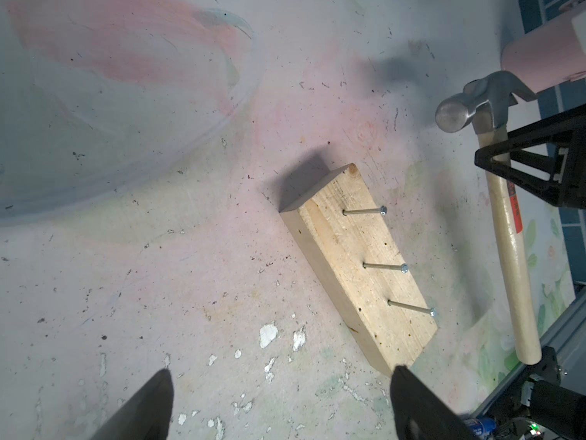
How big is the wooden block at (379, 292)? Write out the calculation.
Actual size: about 20.2 cm
Edges: (315, 185), (417, 356)
Size in the image = sqrt((417 - 315)^2 + (356 - 185)^2) = 199 px
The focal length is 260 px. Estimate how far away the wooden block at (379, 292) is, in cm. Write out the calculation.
Distance = focal length * actual size / size in the image = 260 * 20.2 / 199 = 26.4 cm
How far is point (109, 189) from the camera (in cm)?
20.1
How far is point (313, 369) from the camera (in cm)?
27.0
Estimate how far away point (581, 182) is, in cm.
20.1
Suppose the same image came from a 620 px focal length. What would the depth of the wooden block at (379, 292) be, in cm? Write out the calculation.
Distance = focal length * actual size / size in the image = 620 * 20.2 / 199 = 62.9 cm
